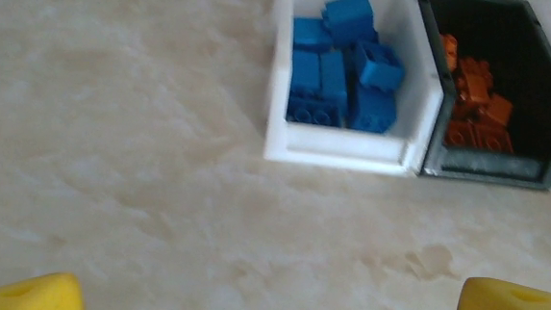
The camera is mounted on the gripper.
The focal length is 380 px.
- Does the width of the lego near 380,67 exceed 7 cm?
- No.
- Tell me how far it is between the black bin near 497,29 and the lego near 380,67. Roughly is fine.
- Around 16 cm.
